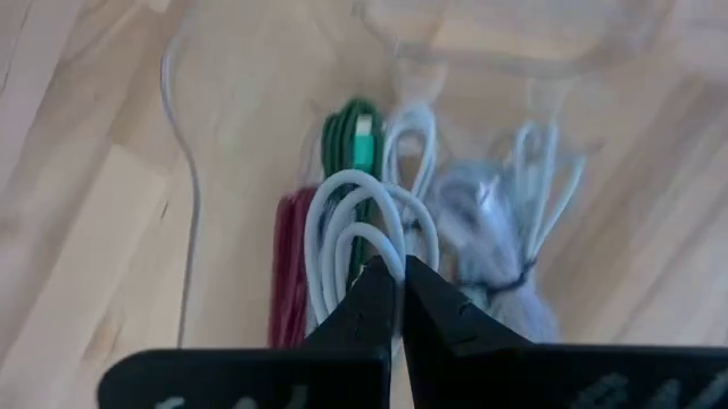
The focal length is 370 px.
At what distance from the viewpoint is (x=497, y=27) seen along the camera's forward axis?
0.185m

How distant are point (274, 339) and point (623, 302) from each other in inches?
7.33

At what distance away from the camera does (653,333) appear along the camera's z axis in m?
0.191

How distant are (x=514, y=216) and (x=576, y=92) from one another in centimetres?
7.0

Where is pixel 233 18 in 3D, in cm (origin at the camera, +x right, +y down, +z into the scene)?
(-6.9, -10.3, 20.0)

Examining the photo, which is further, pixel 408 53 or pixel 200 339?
pixel 200 339

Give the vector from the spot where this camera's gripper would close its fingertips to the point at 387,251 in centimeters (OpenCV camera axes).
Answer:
(-0.3, -0.7, -0.9)

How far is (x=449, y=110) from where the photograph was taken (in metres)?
0.192

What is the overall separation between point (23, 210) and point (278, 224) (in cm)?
16.6

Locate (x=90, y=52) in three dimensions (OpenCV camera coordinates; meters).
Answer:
(-0.156, -0.089, 0.211)

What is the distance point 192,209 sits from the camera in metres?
0.212

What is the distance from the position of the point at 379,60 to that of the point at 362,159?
5.8 cm

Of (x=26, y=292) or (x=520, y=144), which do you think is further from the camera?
(x=26, y=292)

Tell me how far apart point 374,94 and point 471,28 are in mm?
59

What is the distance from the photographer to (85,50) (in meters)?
0.211

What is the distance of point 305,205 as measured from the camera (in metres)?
0.189

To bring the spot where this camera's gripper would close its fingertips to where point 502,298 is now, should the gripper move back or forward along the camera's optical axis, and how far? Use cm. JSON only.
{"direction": "forward", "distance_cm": 7.6}

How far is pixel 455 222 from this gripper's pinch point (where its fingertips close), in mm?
83

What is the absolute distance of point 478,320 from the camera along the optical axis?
0.221ft

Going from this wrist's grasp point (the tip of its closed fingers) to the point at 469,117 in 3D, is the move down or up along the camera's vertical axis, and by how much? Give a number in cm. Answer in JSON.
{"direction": "up", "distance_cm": 6.5}

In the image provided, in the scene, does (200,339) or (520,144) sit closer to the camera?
(520,144)

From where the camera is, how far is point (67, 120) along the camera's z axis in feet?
0.711

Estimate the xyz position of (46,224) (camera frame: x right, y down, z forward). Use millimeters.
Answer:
(-193, 10, 224)

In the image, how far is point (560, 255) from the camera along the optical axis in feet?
0.631
